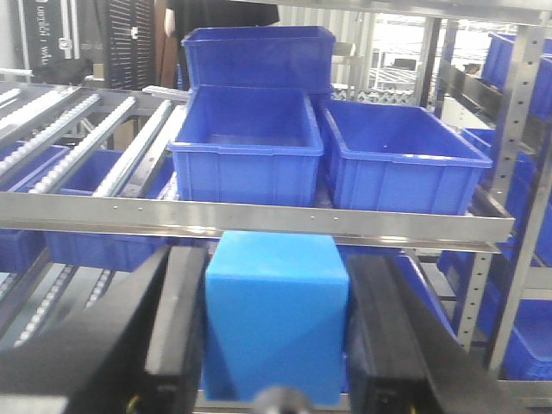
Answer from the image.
**Question:** Find the distance between the shelf located at (103, 211) and the camera.
**Answer:** Looks like 0.874 m.

**Question:** How far is the shelf located at (103, 211) from the blue block located at (276, 301)?
**Answer:** The distance is about 0.845 m.

**Question:** How far away from the viewer does the spot at pixel (194, 121) sit?
**Answer:** I'd estimate 1.213 m.

**Question:** Quick one: depth of the blue block located at (276, 301)?
**Answer:** Estimated at 0.096 m.

**Question:** which one closer to camera, the spot at pixel (120, 179) or the spot at pixel (417, 381)?
**Answer:** the spot at pixel (417, 381)

**Question:** Please identify which of the spot at pixel (360, 312) and the spot at pixel (53, 268) is nearest the camera.
**Answer:** The spot at pixel (360, 312) is closest.

**Question:** What is the true 3D distance from the spot at pixel (194, 121) to the spot at pixel (529, 228)?
**Answer:** Best guess: 0.944 m.

